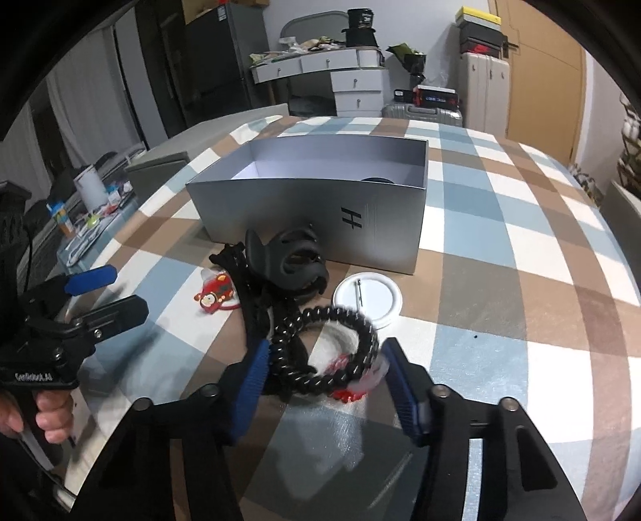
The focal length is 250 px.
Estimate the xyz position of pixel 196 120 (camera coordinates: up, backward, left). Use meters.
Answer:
(1.530, -1.802, 1.268)

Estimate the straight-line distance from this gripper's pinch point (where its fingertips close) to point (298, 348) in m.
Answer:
0.017

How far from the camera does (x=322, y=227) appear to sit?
0.515 feet

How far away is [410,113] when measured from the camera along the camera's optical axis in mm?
1100

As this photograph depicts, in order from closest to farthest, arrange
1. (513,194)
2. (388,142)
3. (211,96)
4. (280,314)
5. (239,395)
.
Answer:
1. (239,395)
2. (280,314)
3. (388,142)
4. (513,194)
5. (211,96)

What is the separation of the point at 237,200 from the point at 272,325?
0.304ft

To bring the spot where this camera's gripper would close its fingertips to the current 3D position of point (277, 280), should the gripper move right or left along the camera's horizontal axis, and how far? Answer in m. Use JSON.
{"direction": "left", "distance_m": 0.027}

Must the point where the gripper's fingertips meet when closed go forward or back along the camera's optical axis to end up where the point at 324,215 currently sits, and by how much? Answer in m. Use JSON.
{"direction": "forward", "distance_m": 0.020}

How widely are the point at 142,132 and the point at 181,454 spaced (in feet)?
11.270

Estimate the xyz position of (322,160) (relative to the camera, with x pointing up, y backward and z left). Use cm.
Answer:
(11.3, -22.0, 0.4)

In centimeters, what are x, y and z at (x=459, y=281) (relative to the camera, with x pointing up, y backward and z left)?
(-0.2, -15.1, -9.0)

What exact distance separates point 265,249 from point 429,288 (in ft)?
0.344

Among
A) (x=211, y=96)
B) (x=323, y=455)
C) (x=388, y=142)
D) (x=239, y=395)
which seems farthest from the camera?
(x=211, y=96)

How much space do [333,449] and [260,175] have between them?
25.8 cm

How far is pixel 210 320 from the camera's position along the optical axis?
15.5 cm

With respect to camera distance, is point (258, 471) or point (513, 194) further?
point (513, 194)

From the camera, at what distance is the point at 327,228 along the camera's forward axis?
0.511ft

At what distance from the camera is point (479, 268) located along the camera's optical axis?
155 mm

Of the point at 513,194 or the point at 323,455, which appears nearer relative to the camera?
the point at 323,455

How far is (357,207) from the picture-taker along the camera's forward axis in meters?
0.137

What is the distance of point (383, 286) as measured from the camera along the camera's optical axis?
6.03 inches

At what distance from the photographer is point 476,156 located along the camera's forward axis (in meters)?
0.297

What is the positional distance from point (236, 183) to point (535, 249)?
0.249 meters

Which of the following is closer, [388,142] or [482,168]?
[388,142]

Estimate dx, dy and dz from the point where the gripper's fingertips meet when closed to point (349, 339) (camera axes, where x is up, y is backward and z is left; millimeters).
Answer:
(2, -5, -11)

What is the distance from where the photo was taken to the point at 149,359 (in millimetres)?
136

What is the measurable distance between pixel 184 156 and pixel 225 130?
111 millimetres
